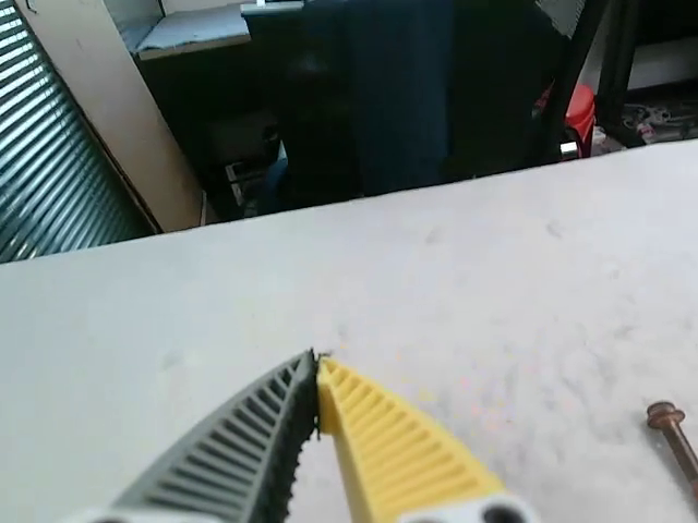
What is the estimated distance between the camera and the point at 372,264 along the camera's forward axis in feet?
1.536

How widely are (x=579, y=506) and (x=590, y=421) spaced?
0.055 m

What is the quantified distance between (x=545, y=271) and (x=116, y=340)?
1.282ft

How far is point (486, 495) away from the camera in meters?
0.079

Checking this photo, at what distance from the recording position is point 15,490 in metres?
0.351

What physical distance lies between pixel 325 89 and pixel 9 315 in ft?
1.666

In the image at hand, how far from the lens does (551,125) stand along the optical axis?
35.06 inches

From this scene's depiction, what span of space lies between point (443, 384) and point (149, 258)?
1.268 feet

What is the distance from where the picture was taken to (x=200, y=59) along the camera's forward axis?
5.657 ft

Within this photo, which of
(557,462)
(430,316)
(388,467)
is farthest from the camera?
(430,316)

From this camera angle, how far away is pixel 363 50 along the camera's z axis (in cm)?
65.2

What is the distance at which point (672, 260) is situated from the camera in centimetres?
38.8

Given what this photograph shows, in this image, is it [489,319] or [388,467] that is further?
[489,319]

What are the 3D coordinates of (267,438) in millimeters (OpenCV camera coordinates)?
(-16, 33, 95)

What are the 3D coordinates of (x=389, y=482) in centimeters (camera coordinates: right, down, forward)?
(0.7, 3.8, 8.5)

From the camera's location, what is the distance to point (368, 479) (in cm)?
8.6

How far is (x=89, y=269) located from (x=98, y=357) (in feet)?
0.574

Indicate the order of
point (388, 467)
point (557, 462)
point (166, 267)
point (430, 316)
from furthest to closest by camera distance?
point (166, 267), point (430, 316), point (557, 462), point (388, 467)

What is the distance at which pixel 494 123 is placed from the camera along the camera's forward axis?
2.714 ft

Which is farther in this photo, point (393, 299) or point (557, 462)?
point (393, 299)

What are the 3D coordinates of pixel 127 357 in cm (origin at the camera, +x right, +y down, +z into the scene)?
(-19.9, 8.3, 43.9)

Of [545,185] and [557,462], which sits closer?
[557,462]

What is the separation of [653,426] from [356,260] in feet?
0.905
